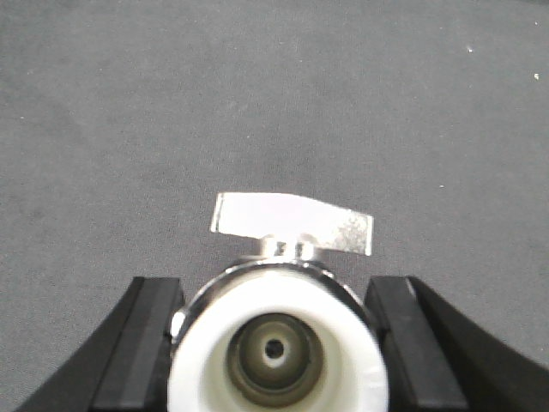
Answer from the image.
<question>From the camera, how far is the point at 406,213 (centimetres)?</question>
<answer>44.8 centimetres</answer>
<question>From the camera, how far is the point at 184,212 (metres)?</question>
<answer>0.439 metres</answer>
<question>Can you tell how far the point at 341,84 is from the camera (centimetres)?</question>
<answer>54.3 centimetres</answer>
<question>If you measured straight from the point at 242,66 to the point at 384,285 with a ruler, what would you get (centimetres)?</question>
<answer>48.7 centimetres</answer>
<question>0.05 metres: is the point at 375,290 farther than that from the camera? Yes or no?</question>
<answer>Yes</answer>
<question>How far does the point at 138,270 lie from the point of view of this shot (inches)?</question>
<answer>16.2 inches</answer>
